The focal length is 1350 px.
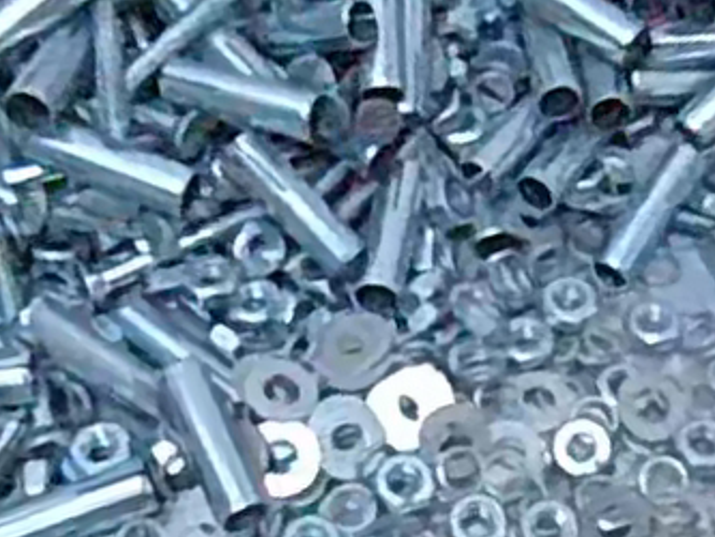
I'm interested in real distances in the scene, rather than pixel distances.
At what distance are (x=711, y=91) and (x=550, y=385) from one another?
0.092 metres

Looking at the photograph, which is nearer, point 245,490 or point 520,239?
point 245,490

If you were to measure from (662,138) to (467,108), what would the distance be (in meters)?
0.052

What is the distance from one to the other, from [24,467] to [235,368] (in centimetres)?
5.0

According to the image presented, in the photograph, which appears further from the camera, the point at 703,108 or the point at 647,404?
the point at 703,108

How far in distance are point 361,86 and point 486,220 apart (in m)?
0.047

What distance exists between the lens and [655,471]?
30.3 cm

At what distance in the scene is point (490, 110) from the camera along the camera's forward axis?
0.353 m

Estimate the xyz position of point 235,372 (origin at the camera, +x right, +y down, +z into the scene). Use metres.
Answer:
(-0.027, 0.023, 0.305)

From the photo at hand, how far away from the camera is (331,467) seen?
299 mm

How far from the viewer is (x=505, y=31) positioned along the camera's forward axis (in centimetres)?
35.4

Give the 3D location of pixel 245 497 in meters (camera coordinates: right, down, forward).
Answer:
(-0.023, 0.048, 0.286)

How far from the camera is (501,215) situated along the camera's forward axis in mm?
341

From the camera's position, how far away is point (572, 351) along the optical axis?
1.049 feet

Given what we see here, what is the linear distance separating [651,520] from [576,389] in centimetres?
3.6

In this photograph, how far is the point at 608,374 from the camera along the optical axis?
0.316 metres

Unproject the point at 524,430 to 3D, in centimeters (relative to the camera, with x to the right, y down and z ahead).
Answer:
(3.8, 3.7, 30.7)

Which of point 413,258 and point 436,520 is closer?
point 436,520

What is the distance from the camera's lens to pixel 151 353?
0.320m

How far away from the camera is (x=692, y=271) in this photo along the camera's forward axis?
34.1 cm

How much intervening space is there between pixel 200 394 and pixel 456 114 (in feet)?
0.346
